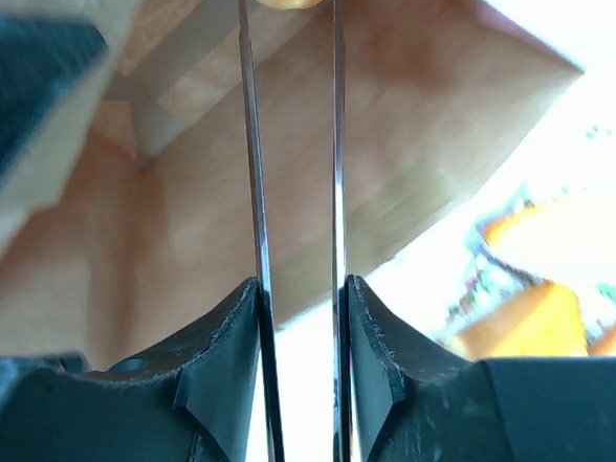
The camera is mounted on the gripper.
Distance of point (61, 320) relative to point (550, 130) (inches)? 14.4
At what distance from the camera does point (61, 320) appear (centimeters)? 24.0
